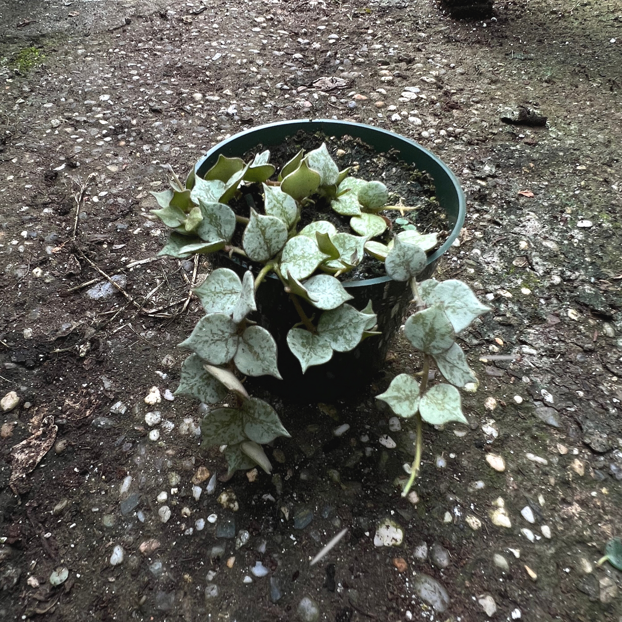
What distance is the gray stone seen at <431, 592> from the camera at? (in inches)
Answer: The camera is 13.4 inches from the gray stone seen at <431, 592>.
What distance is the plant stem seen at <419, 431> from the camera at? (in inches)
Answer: The camera is 12.2 inches from the plant stem seen at <419, 431>.
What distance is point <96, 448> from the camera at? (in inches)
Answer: The camera is 15.6 inches from point <96, 448>.
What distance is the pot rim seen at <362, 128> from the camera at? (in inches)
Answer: The camera is 16.2 inches from the pot rim seen at <362, 128>.
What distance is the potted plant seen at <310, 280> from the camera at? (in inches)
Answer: The camera is 12.0 inches from the potted plant seen at <310, 280>.
